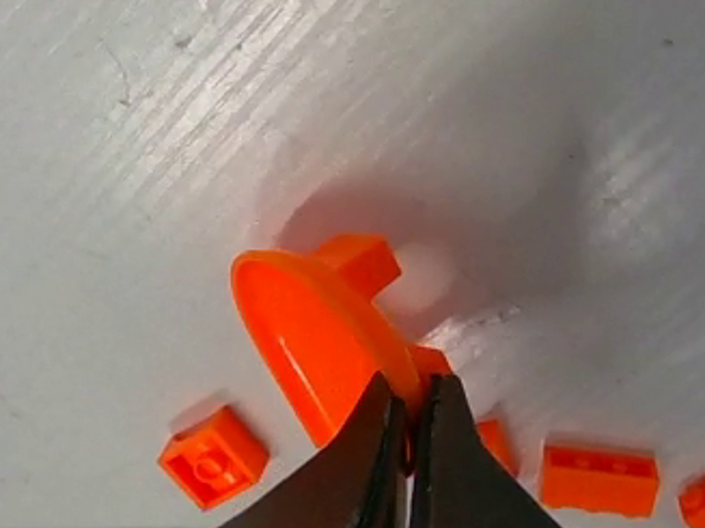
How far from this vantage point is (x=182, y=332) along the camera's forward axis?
0.587 ft

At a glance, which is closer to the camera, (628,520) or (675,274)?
(675,274)

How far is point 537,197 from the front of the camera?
0.503ft

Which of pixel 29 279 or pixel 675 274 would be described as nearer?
pixel 675 274

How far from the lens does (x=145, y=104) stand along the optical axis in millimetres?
161

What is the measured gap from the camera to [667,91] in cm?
14.2

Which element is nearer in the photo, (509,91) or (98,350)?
(509,91)

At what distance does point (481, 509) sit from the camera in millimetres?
85

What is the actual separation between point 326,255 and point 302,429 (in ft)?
0.15

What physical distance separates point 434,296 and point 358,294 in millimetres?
21

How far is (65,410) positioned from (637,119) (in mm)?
135

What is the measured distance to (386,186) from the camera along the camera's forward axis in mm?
158

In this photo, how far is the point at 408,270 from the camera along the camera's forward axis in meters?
0.16

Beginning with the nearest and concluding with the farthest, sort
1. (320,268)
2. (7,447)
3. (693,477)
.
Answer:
(320,268) < (693,477) < (7,447)

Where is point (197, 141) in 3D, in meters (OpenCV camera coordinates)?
(-0.028, -0.023, 0.162)

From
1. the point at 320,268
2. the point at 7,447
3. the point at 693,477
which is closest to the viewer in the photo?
the point at 320,268

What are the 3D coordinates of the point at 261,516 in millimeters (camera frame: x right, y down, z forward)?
(-9, 25, 85)

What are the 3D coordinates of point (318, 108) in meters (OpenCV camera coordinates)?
(-0.006, -0.028, 0.155)

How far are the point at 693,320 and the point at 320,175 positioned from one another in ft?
0.25

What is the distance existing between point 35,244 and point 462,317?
8.7cm

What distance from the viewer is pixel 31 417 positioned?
19.5 centimetres

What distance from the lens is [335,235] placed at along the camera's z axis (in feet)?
0.54

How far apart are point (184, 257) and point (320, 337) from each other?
0.04 metres
